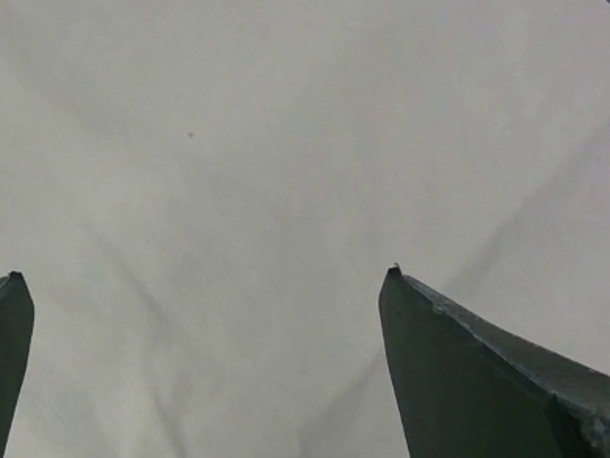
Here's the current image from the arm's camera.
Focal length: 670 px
Operator: The surface at <546, 33>: less than 520 millimeters from camera? Reply YES or NO.
Robot: YES.
Operator: Give me the range from the camera to the surface at <50, 179>. Tell me briefly.
Robot: Estimated at 298 millimeters.
Operator: which is deeper the surface at <58, 136> or the surface at <542, 236>
Tell me briefly.
Robot: Farther: the surface at <542, 236>
Operator: Please report the distance between the lens and the surface at <257, 452>. Tell me briefly.
Robot: I'd estimate 290 millimeters.
Operator: Please give distance of the surface at <44, 44> from the surface at <257, 452>. Tell me briefly.
Robot: That's roughly 216 millimeters.
Operator: How far is the surface at <101, 262> from where the picture was taken? Tell me briefly.
Robot: Its depth is about 294 millimeters.
